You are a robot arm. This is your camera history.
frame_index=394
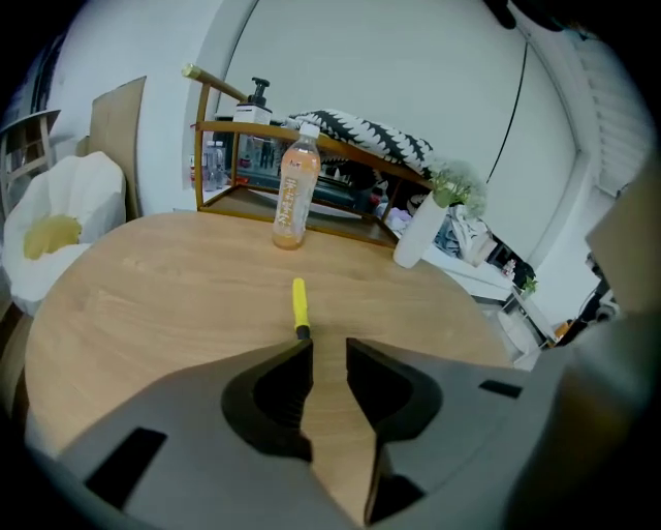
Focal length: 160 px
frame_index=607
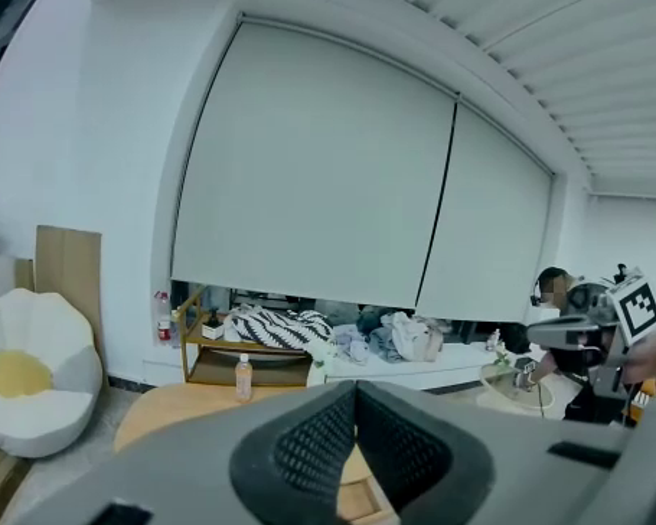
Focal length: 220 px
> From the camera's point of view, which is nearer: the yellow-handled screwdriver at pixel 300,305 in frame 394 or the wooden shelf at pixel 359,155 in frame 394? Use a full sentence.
Of the yellow-handled screwdriver at pixel 300,305 in frame 394 and the wooden shelf at pixel 359,155 in frame 394, the shallower in depth is the yellow-handled screwdriver.
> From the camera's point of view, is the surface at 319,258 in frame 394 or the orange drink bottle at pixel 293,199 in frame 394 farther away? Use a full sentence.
Of the orange drink bottle at pixel 293,199 in frame 394 and the surface at 319,258 in frame 394, the more distant from the viewpoint is the surface at 319,258 in frame 394.
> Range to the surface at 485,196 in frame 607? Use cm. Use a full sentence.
The distance from the camera to the surface at 485,196 in frame 607 comes out to 167.7 cm.
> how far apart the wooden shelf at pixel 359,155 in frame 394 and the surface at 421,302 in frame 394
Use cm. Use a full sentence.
The real-world distance between the wooden shelf at pixel 359,155 in frame 394 and the surface at 421,302 in frame 394 is approximately 34.7 cm.
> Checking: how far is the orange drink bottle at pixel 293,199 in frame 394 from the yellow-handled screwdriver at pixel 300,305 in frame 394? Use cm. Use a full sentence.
Going straight from the orange drink bottle at pixel 293,199 in frame 394 to the yellow-handled screwdriver at pixel 300,305 in frame 394 covers 16.7 cm.
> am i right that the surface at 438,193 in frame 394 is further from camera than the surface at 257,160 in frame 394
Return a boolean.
false
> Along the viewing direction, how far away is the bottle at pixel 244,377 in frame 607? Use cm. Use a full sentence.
The bottle at pixel 244,377 in frame 607 is at a depth of 77.5 cm.
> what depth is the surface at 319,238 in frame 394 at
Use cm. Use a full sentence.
The surface at 319,238 in frame 394 is at a depth of 38.0 cm.
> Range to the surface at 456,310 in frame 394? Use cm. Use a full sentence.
The depth of the surface at 456,310 in frame 394 is 30.9 cm.
